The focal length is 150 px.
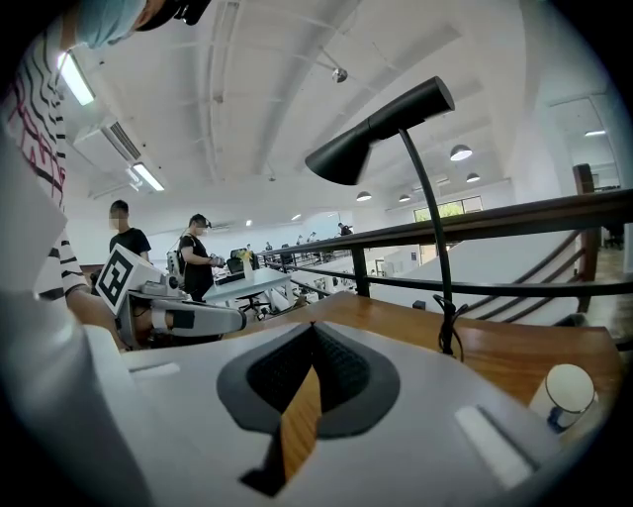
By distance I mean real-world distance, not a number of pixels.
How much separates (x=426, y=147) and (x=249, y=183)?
5.967m

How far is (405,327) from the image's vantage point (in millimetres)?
395

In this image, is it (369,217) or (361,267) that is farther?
(369,217)

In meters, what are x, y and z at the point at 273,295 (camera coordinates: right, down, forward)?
(-0.848, 0.973, 3.020)

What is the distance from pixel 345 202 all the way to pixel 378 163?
190.9 cm

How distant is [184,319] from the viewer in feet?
0.365

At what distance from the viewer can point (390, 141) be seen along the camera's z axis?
3.635 metres

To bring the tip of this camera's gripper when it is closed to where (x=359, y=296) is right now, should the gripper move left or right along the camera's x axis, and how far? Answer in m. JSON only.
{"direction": "right", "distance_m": 0.232}

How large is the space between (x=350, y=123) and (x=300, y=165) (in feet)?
7.123

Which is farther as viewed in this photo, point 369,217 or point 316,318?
point 369,217

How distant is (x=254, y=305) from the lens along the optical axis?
2.854m

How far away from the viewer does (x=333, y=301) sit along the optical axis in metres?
0.708

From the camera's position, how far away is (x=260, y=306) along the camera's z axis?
298.1cm

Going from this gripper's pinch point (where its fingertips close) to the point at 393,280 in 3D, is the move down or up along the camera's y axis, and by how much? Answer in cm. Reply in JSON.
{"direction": "down", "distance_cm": 9.7}

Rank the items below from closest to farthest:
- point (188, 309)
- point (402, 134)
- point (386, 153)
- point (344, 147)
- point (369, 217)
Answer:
1. point (188, 309)
2. point (402, 134)
3. point (344, 147)
4. point (386, 153)
5. point (369, 217)

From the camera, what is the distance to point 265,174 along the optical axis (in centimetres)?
481.6

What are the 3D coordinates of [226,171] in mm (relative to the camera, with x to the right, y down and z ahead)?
(-2801, -2477, 4077)

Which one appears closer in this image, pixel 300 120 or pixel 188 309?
pixel 188 309

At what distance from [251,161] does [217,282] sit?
393.4cm

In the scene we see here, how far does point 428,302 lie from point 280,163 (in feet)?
16.772

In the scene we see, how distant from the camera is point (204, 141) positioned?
2.511 m

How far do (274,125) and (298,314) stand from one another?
3.982m

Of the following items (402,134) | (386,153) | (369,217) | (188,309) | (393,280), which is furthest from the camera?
(369,217)

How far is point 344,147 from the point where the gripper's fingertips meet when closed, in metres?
0.299

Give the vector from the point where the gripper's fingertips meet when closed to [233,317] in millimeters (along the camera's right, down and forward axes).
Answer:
(-74, 16, 28)

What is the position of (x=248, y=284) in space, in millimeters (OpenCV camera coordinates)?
(-683, 371, 1480)

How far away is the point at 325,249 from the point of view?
1.031 m
